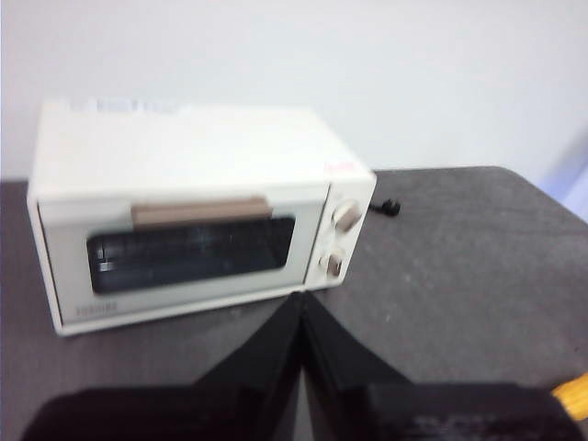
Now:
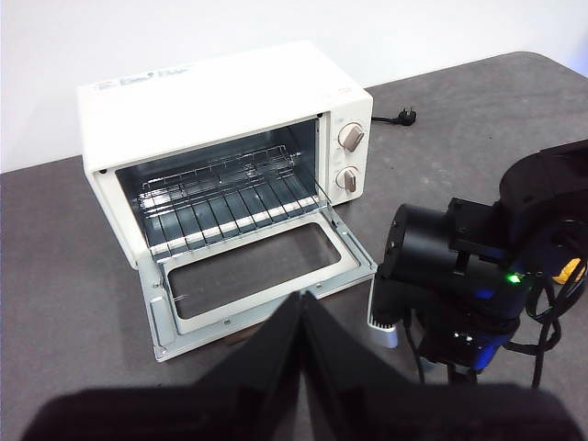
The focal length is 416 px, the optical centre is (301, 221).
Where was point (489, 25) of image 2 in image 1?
[474, 137]
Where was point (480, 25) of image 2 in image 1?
[466, 135]
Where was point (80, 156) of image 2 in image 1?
[26, 182]
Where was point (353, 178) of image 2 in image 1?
[338, 262]
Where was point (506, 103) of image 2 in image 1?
[486, 213]
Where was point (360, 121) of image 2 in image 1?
[359, 202]
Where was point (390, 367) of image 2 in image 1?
on the gripper
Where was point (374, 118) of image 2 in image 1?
hidden
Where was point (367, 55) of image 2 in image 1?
[358, 140]
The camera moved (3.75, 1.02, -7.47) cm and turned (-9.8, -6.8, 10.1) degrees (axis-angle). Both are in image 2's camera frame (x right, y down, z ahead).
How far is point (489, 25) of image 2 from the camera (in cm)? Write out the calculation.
In image 1: (474, 137)
Lens distortion: small
Without the rotation = (474, 137) rotated by (9.8, 6.8, -10.1) degrees = (521, 14)
Parallax in x = 521 − 489 = 32 px
Pixels from centre = 521 − 301 = 220 px
Depth = (focal length × move right − pixels from centre × move ahead) ÷ parallax = (416 × 3.75 − 220 × (-7.47)) ÷ 32 = (1560 − (-1643.4)) ÷ 32 = 3203.4 ÷ 32 = 100.1 cm
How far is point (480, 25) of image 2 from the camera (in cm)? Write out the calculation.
In image 1: (466, 135)
Lens distortion: small
Without the rotation = (466, 135) rotated by (9.8, 6.8, -10.1) degrees = (511, 14)
Parallax in x = 511 − 480 = 31 px
Pixels from centre = 511 − 301 = 210 px
Depth = (focal length × move right − pixels from centre × move ahead) ÷ parallax = (416 × 3.75 − 210 × (-7.47)) ÷ 31 = (1560 − (-1568.7)) ÷ 31 = 3128.7 ÷ 31 = 100.9 cm
